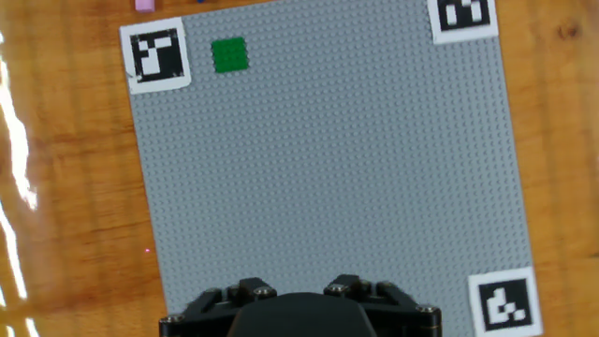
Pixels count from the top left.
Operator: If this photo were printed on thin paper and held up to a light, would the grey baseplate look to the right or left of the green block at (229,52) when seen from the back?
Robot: left
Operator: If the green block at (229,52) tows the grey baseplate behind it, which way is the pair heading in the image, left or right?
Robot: left
